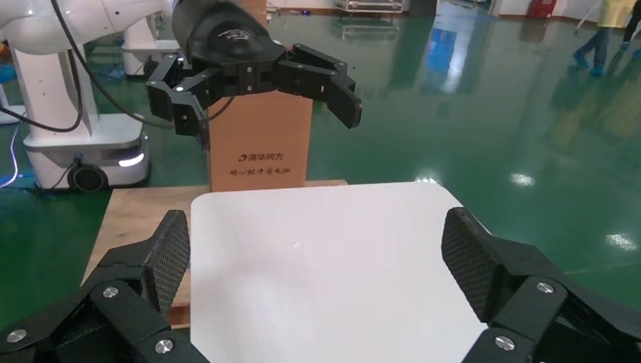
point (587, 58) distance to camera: 4.99 m
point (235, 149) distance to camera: 1.53 m
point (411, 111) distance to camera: 3.31 m
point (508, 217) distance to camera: 2.16 m
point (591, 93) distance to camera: 3.84 m
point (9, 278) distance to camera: 1.51 m
